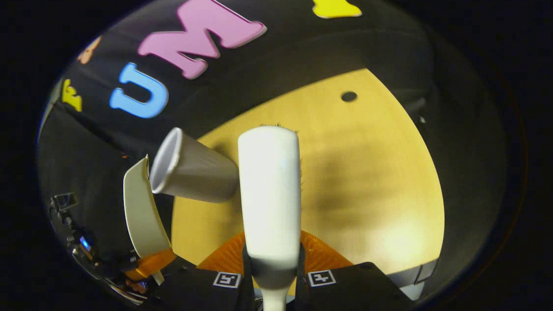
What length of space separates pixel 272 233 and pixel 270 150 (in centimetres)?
5.2

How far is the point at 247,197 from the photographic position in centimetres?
8.5

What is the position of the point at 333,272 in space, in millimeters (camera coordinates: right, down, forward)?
(31, 64, 57)

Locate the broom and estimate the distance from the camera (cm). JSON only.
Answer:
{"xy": [270, 197], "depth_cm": 8.2}

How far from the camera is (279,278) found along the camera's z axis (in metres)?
0.08

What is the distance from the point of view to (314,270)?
6.6cm

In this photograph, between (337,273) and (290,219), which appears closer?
(337,273)

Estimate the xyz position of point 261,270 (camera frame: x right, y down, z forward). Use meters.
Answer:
(-0.008, 0.083, 0.079)

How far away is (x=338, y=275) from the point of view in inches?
2.11

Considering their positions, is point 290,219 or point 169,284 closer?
point 169,284

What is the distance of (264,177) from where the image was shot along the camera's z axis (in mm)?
83

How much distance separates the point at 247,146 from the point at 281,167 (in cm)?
2.2

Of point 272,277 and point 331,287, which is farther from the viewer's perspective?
point 272,277

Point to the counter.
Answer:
[371,182]

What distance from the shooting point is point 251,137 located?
0.282 ft

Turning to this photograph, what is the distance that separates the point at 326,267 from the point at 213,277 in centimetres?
6.2

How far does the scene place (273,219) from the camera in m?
0.08

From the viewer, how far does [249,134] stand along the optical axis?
0.285 feet
